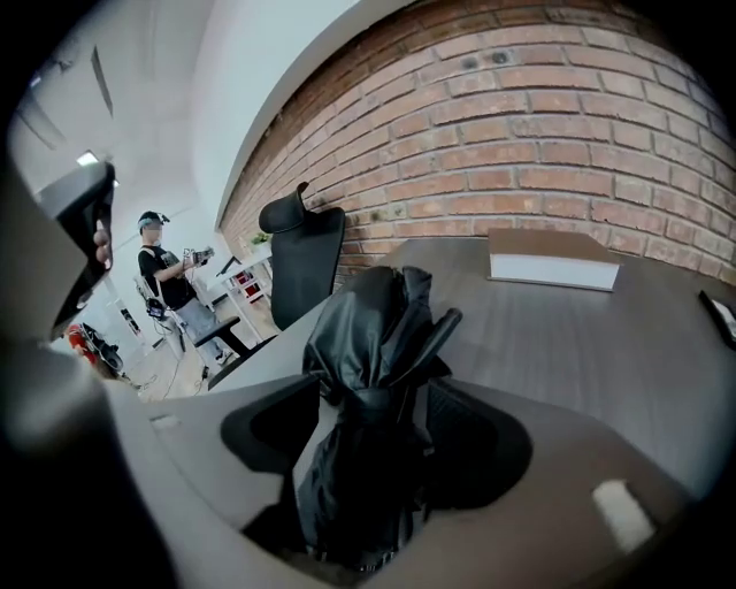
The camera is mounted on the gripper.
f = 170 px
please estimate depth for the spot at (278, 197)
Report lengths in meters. 0.881 m
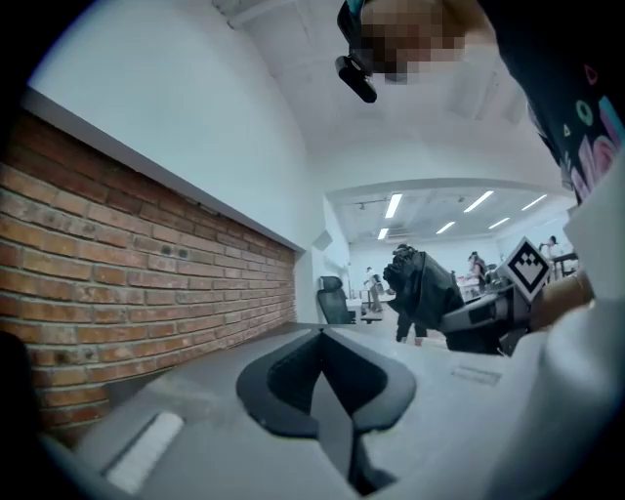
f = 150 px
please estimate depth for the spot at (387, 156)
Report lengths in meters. 1.565 m
